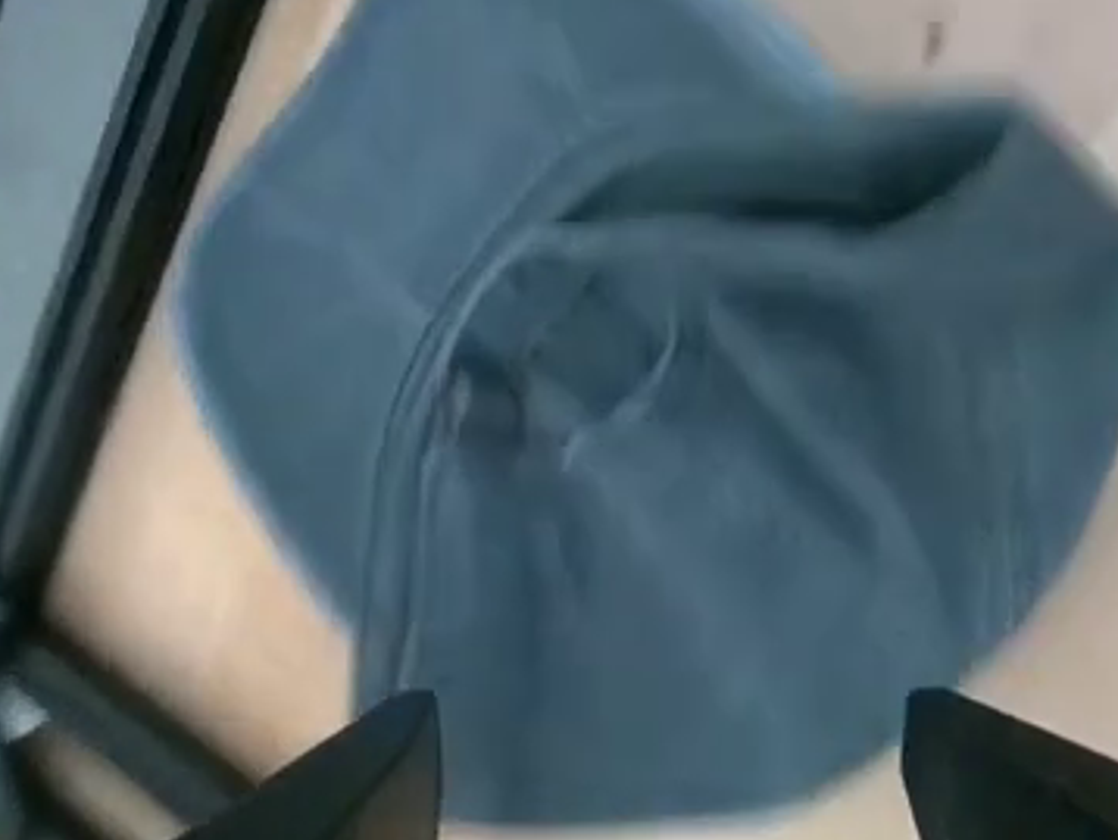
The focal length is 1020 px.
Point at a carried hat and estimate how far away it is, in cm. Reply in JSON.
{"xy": [666, 326], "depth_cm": 22.5}
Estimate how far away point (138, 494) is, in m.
0.311
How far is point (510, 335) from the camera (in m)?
0.244
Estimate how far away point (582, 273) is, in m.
0.233
